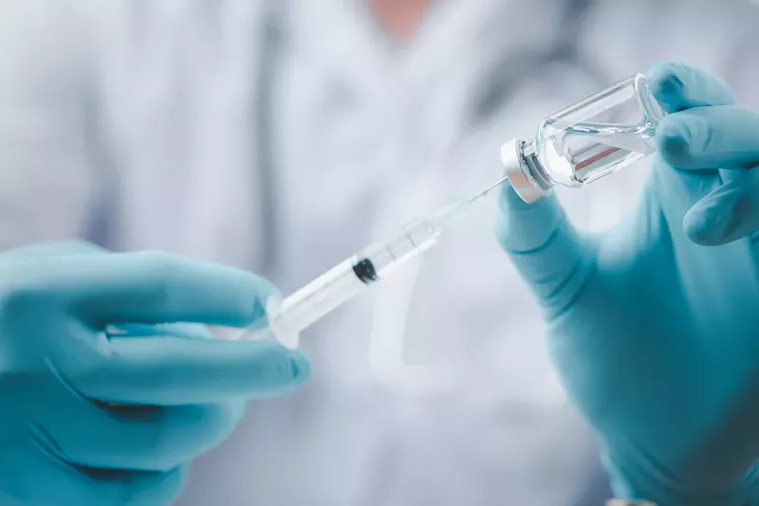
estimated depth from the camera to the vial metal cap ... 29 cm.
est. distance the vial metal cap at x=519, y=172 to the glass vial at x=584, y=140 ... 2 cm.
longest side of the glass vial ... 5 cm.
